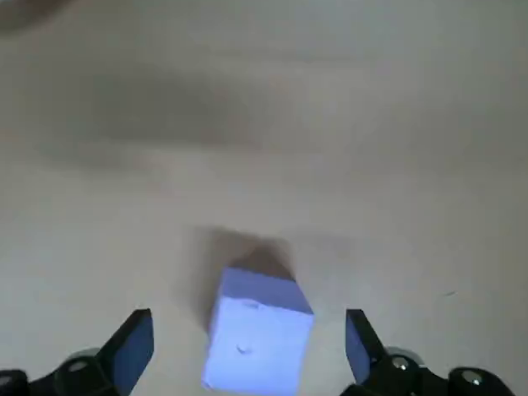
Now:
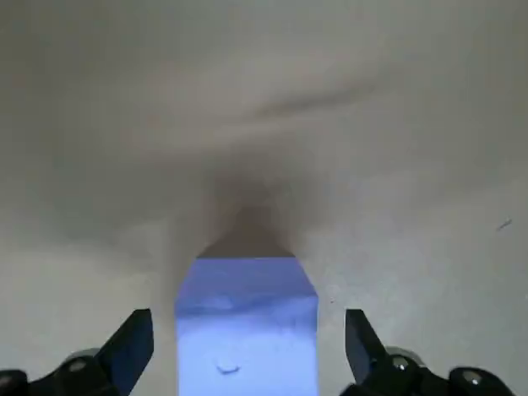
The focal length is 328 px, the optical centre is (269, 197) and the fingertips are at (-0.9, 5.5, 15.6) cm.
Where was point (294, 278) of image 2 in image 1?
[295, 297]
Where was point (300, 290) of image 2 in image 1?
[300, 308]
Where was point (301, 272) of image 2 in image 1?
[300, 294]
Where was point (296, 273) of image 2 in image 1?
[297, 295]
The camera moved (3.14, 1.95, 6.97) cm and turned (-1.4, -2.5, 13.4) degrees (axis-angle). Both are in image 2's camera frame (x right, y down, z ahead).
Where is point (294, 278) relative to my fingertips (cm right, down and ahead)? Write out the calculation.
Same point in image 1: (295, 297)
Lens distortion: small
With the camera's turn undone = (295, 297) rotated by (1.4, 2.5, -13.4) degrees = (331, 279)
Parallax in x = 331 − 294 = 37 px
Pixels from centre = 331 − 269 = 62 px
Depth = (focal length × move right − pixels from centre × move ahead) / parallax = (328 × 3.14 − 62 × 6.97) / 37 = (1029.92 − 432.14) / 37 = 597.78 / 37 = 16.2 cm
Right of the camera = (x − centre x) × depth / focal length = (294 − 269) × 16.2 / 328 = 1.2 cm
Down from the camera = (y − centre y) × depth / focal length = (278 − 197) × 16.2 / 328 = 4.0 cm
From the fingertips = (right, down, depth) − fingertips = (1.2, 4.0, 16.2) − (-0.9, 5.5, 15.6) = (2.1, -1.5, 0.6) cm
Between the fingers? maybe
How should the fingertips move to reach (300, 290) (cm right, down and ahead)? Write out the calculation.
Same point in image 1: (300, 308)
Lens distortion: small
With the camera's turn undone = (300, 308) rotated by (1.4, 2.5, -13.4) degrees = (338, 288)
Parallax in x = 338 − 300 = 38 px
Pixels from centre = 338 − 269 = 69 px
Depth = (focal length × move right − pixels from centre × move ahead) / parallax = (328 × 3.14 − 69 × 6.97) / 38 = (1029.92 − 480.93) / 38 = 548.99 / 38 = 14.4 cm
Right of the camera = (x − centre x) × depth / focal length = (300 − 269) × 14.4 / 328 = 1.4 cm
Down from the camera = (y − centre y) × depth / focal length = (290 − 197) × 14.4 / 328 = 4.1 cm
From the fingertips = (right, down, depth) − fingertips = (1.4, 4.1, 14.4) − (-0.9, 5.5, 15.6) = (2.3, -1.4, -1.2) cm
Between the fingers? maybe
